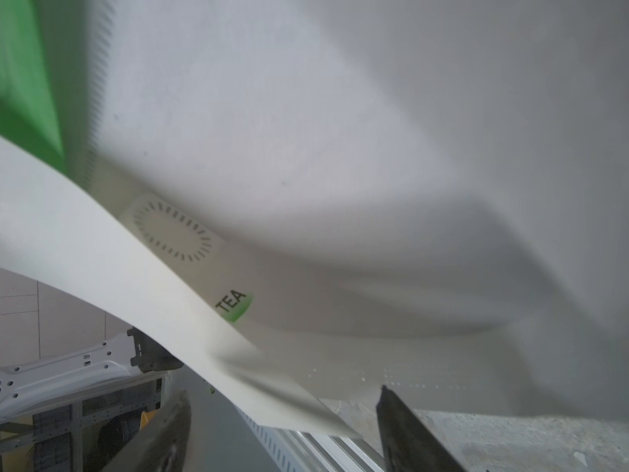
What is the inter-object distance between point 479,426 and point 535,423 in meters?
0.036

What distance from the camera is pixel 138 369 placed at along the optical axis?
0.388 metres

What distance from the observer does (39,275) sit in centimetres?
9.1

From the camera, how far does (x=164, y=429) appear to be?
6.6 cm

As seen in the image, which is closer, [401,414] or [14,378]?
[401,414]

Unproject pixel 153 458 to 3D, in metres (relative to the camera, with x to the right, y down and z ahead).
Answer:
(-0.041, 0.053, 0.060)

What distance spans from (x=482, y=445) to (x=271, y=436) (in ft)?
0.957

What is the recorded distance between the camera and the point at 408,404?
15.8 centimetres

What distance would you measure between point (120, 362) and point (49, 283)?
38.4 centimetres

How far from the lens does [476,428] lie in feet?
0.704

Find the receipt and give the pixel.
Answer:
[89,253]

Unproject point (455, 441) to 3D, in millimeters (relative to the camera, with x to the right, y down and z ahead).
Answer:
(114, 157, 224)

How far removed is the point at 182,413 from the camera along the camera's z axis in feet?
0.246

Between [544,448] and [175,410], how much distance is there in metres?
0.240

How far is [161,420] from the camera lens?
0.228ft

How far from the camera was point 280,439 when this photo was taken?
36.8 cm
